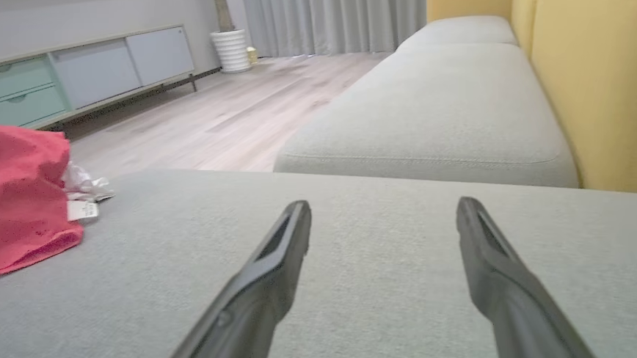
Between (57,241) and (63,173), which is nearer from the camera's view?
(57,241)

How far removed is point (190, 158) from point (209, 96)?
1228mm

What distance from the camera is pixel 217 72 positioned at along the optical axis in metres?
3.751

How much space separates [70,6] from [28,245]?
106.24 inches

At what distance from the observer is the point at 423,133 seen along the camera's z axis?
63.4 centimetres

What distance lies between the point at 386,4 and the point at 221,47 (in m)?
1.636

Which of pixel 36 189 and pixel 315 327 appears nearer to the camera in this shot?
pixel 315 327

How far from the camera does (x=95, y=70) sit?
2339 mm

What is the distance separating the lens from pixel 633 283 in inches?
9.26

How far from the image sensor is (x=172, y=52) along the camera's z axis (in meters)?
2.813

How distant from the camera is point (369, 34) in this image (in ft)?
12.220

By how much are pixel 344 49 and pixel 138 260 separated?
3.847 m

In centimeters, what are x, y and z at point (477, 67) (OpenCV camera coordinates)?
(44.6, -31.5, 96.3)

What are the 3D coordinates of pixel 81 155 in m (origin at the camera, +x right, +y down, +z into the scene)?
(-1.186, -0.116, 2.017)

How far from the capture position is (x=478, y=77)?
0.872 metres

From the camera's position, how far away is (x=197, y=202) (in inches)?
19.28

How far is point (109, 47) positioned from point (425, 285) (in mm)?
2673

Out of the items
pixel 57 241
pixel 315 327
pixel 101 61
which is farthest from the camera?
pixel 101 61

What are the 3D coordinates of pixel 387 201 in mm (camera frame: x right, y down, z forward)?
(79, 26, 407)

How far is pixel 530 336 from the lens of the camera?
0.060 meters

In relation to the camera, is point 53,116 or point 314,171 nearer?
point 314,171

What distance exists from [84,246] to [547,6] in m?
1.252

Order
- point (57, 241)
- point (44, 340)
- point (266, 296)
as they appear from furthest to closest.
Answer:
point (57, 241) → point (44, 340) → point (266, 296)
